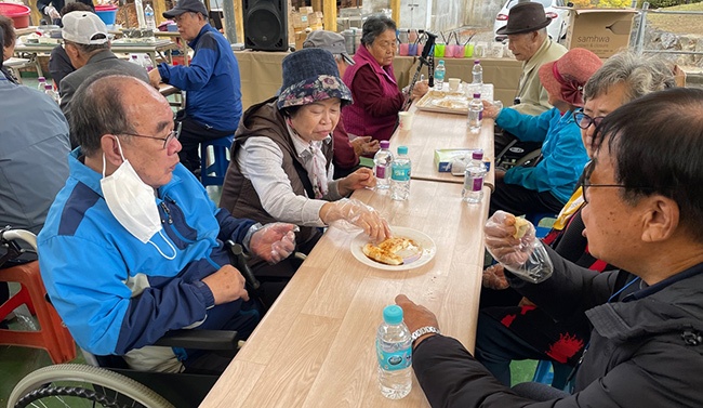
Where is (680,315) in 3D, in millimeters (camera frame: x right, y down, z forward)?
(583, 197, 845)

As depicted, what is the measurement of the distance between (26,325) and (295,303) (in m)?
2.10

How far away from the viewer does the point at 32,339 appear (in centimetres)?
225

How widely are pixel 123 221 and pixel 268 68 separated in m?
4.38

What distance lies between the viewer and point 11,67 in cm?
514

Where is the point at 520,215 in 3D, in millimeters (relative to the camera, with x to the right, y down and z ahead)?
(1180, 83, 3326)

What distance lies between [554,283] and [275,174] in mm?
1161

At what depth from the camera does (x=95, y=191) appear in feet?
4.68

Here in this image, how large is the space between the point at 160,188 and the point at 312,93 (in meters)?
0.75

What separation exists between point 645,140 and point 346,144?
250 centimetres

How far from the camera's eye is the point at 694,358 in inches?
31.5

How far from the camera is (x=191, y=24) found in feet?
13.6

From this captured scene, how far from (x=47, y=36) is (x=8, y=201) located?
5.14 meters

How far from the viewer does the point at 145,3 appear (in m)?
9.25

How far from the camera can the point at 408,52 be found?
17.7 feet

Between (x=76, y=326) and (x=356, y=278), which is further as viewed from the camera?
(x=356, y=278)

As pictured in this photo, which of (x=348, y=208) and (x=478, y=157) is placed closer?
(x=348, y=208)

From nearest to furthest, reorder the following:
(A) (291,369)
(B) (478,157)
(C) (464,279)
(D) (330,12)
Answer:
(A) (291,369) → (C) (464,279) → (B) (478,157) → (D) (330,12)

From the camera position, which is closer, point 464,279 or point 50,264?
point 50,264

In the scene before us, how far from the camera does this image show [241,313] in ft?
6.18

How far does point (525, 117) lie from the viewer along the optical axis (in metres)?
3.48

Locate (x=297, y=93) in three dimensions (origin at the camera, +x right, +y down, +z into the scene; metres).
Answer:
(-0.23, -0.48, 2.06)

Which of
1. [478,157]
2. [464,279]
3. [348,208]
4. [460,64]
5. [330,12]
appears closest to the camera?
[464,279]
